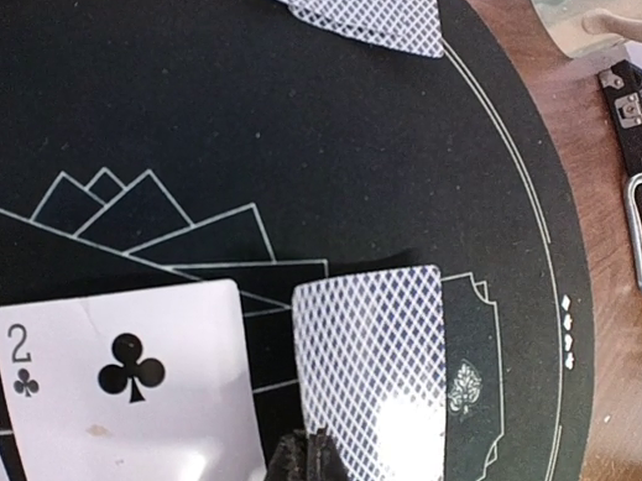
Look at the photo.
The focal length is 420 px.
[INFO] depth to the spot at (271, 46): 11.8 cm
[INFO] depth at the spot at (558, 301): 18.9 cm
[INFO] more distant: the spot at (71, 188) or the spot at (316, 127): The spot at (316, 127)
